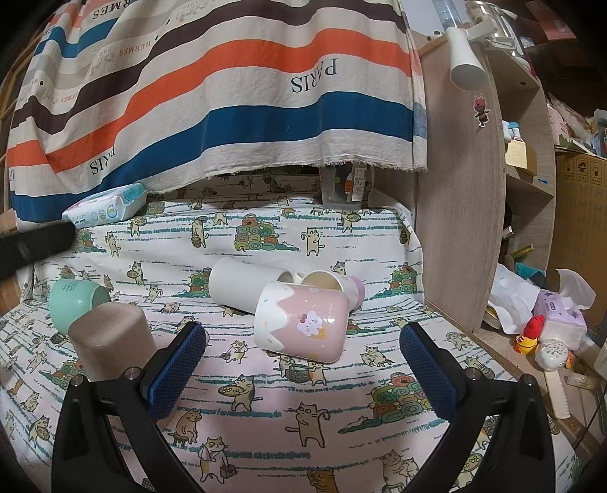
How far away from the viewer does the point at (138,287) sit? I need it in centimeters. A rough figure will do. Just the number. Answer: 38
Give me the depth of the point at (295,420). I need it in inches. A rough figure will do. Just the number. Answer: 7
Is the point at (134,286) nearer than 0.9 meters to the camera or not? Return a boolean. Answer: True
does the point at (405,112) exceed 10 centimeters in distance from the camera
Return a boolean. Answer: True
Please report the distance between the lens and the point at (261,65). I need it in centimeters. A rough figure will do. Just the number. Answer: 29
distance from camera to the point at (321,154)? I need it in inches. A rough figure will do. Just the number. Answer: 14
